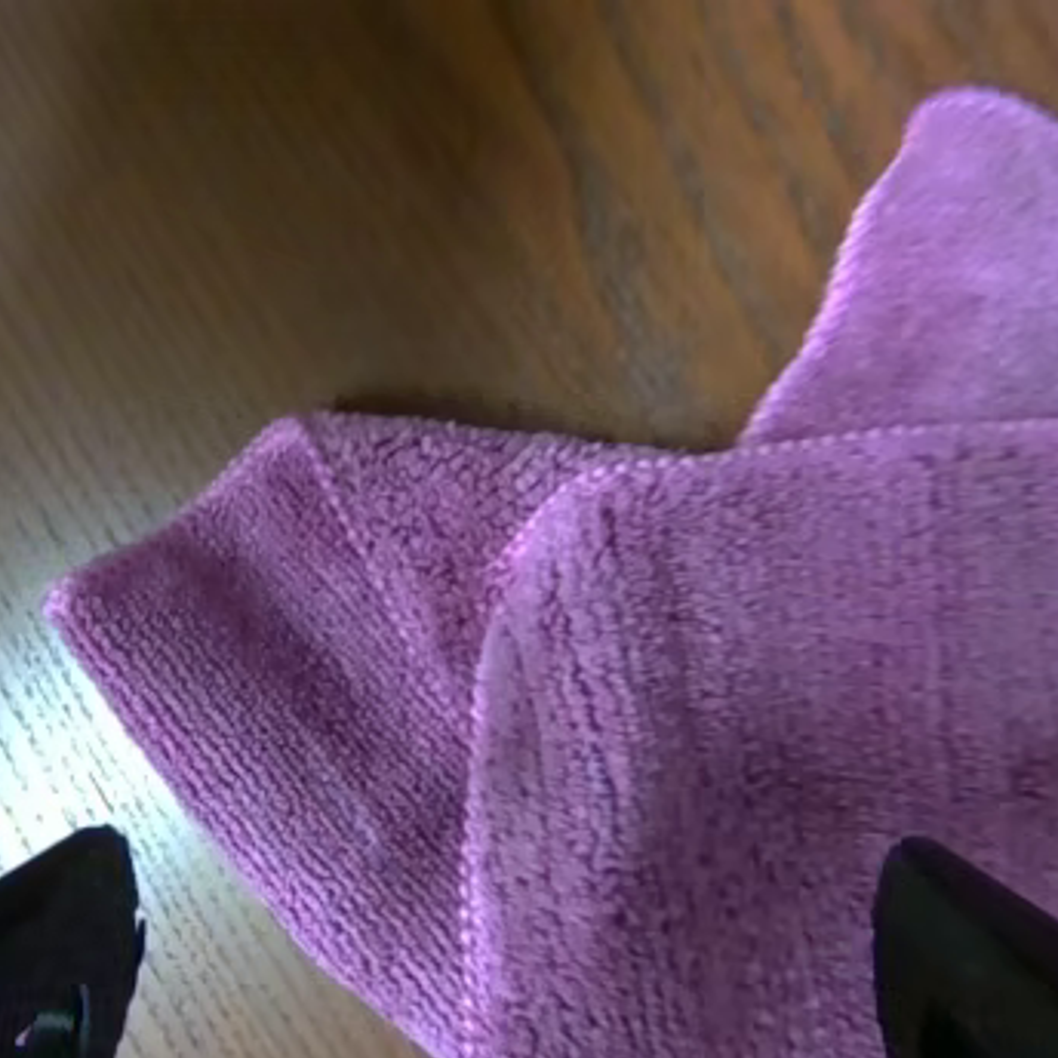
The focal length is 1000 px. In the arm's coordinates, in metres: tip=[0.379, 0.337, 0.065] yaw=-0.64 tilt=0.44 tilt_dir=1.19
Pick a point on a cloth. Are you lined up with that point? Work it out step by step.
Cloth: at (558, 690)
Going straight down, the gripper lands at: (534, 804)
Error right in the image ≈ 0.003 m
Error up in the image ≈ 0.015 m
Image right, in the arm's axes = (cos(yaw), sin(yaw)) = (cos(-0.64), sin(-0.64)) = (0.802, -0.597)
Image up, in the arm's axes = (-sin(yaw), cos(yaw)) = (0.597, 0.802)
Move = error right * image right + error up * image up = 0.003 * (0.802, -0.597) + 0.015 * (0.597, 0.802) = (0.011, 0.010) m
New position = tip + move = (0.379, 0.337) + (0.011, 0.010) = (0.390, 0.347) m
Distance to move = sqrt(0.011^2 + 0.010^2) = 0.015 m
Lined up (within 0.02 m)? 0.015 < 0.02, so yes
